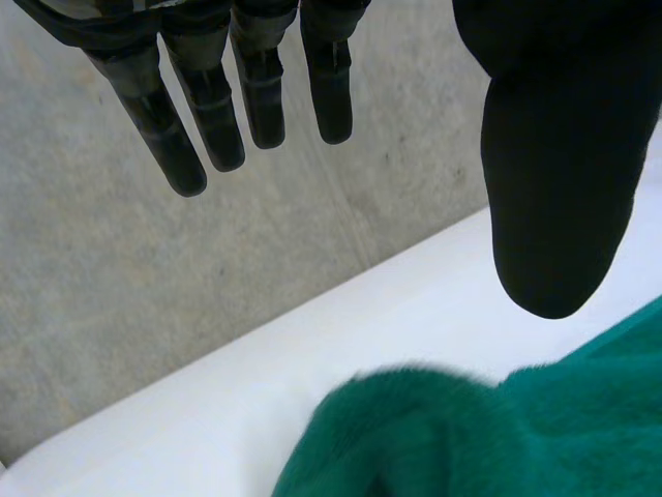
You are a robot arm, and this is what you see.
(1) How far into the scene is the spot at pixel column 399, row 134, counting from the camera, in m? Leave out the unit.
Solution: 0.651
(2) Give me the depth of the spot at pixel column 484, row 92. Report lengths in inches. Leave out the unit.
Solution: 27.1
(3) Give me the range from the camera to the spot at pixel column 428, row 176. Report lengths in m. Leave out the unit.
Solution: 0.673
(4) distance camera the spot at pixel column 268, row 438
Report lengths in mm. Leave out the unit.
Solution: 331
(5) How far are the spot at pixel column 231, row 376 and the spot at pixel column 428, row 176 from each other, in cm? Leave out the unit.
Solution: 43.6
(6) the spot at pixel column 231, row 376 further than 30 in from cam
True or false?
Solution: False.
